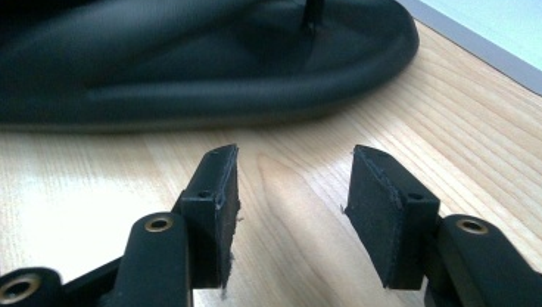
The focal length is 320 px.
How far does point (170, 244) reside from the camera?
63 mm

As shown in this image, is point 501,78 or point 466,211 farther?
point 501,78

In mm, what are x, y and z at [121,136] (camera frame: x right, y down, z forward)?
(-82, -9, 173)

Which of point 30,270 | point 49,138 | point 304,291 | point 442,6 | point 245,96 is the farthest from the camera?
point 442,6

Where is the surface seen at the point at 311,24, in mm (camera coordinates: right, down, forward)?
(24, -75, 188)

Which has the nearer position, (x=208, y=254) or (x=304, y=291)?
(x=208, y=254)

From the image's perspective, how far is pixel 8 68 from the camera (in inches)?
5.45

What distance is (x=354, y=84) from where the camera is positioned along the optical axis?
0.16 m

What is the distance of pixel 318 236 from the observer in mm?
140

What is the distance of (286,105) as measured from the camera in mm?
151

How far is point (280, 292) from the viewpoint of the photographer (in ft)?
0.42

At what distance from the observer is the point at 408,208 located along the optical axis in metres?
0.07

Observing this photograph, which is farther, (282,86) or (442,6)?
(442,6)

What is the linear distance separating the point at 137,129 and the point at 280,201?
80 mm

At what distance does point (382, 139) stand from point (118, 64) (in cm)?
13.3

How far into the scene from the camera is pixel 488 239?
0.06 meters

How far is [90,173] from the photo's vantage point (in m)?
0.16

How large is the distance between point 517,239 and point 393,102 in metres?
0.09

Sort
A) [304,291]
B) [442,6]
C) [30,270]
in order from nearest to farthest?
[30,270] < [304,291] < [442,6]

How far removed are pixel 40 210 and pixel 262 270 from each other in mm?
111

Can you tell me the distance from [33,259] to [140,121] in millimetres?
76

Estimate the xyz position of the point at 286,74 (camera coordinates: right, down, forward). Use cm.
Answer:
(0.7, -3.8, 15.6)

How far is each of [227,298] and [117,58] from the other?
0.371 ft
